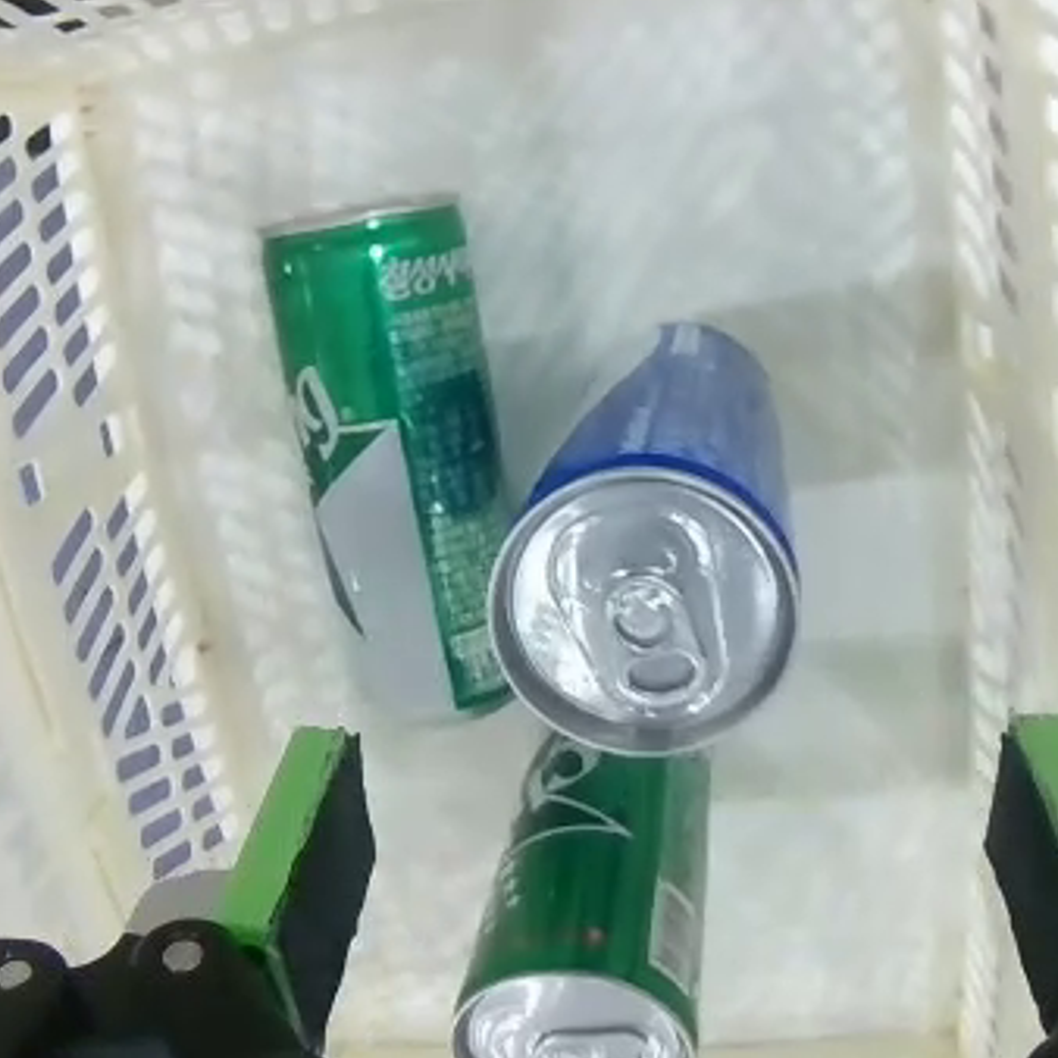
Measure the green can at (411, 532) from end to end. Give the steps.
Real size ≈ 12.9 cm
Edges: (357, 207), (442, 716)
Apparent size = √((442 − 357)² + (716 − 207)²) = 516 px
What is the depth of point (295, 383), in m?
0.266
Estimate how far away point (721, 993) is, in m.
0.357
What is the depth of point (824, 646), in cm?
32.1
